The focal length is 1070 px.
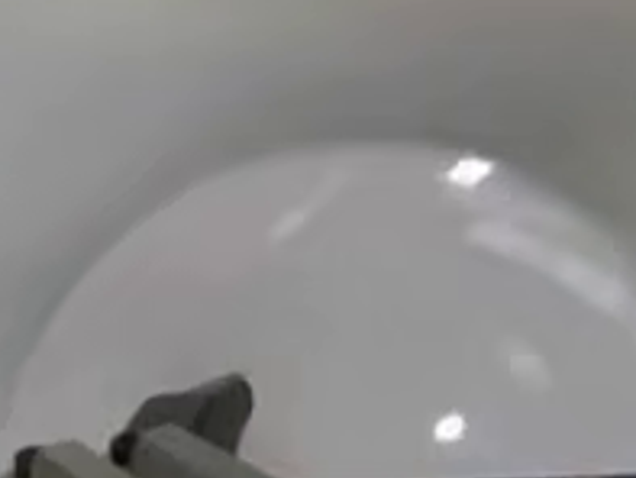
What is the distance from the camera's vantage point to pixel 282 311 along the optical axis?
1.550 feet

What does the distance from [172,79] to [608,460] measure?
0.858ft

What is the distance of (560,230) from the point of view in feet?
1.552

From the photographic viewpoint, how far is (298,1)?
47.3 centimetres

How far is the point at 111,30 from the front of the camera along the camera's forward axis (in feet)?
1.534

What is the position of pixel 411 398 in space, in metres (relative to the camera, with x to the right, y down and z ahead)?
(0.043, 0.070, 0.479)

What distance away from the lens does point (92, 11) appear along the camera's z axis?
0.467 metres

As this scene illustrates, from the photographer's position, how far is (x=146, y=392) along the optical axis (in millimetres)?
469

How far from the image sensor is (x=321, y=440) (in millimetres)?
477

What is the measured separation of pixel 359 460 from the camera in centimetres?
47.9

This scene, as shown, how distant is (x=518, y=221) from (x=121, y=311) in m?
0.176

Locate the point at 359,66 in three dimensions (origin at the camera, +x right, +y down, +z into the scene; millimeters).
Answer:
(20, -78, 476)

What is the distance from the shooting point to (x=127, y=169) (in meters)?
0.470

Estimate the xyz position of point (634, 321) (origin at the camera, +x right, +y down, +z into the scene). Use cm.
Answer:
(14.5, 3.7, 48.1)

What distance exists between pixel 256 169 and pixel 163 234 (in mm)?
48

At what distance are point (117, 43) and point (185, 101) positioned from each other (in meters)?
0.039
